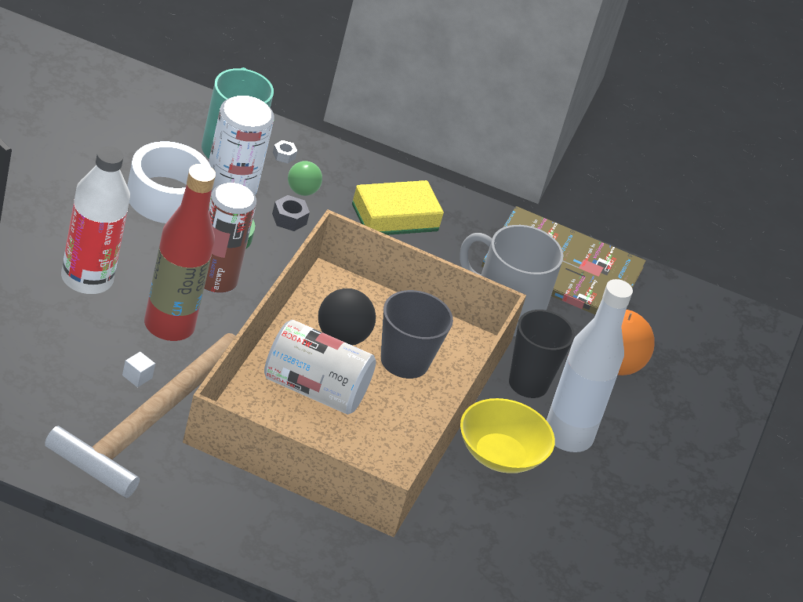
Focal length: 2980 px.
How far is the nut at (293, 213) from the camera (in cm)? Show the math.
True size ~ 4.3 cm
Endpoints: (273, 208), (307, 217)
Size in the image = sqrt((307 - 273)**2 + (217 - 208)**2) = 35 px
Depth = focal length * true size / size in the image = 2980 * 4.3 / 35 = 366.1 cm
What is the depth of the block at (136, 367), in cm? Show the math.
True size ~ 3.5 cm
Endpoints: (127, 360), (151, 379)
Size in the image = sqrt((151 - 127)**2 + (379 - 360)**2) = 31 px
Depth = focal length * true size / size in the image = 2980 * 3.5 / 31 = 336.5 cm
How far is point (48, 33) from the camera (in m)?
3.815
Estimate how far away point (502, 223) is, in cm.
372.4
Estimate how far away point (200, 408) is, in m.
3.281
